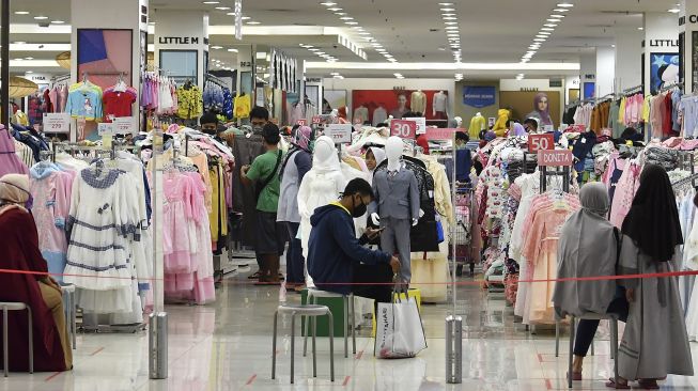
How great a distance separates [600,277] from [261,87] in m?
22.8

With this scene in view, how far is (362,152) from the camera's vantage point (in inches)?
536

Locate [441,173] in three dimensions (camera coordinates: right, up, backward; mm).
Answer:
(855, 201, -12500)

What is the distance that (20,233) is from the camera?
8375 mm

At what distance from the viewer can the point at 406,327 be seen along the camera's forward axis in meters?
9.30

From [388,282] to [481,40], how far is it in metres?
24.1

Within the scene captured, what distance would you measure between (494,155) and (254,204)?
8.70 ft

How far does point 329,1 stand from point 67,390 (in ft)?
52.9

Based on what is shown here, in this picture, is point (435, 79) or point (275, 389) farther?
point (435, 79)

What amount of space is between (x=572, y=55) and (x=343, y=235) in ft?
99.5

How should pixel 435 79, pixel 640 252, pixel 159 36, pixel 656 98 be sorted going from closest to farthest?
pixel 640 252
pixel 656 98
pixel 159 36
pixel 435 79

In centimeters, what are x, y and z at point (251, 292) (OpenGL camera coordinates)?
(-98, -98, -1374)

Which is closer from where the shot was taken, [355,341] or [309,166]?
[355,341]

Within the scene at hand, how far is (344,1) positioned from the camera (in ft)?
76.4

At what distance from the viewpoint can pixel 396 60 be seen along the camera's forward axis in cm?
4181

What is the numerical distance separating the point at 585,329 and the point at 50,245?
4.14m

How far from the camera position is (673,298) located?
7961mm

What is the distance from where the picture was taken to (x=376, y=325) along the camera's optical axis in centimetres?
931

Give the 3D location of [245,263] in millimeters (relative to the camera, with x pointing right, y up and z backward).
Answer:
(-1318, -863, -17281)

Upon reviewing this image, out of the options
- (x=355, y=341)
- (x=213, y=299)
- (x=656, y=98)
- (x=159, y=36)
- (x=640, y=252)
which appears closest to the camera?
(x=640, y=252)

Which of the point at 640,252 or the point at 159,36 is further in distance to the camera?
the point at 159,36

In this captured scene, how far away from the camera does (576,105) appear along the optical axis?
30734mm

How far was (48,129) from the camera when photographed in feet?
36.5
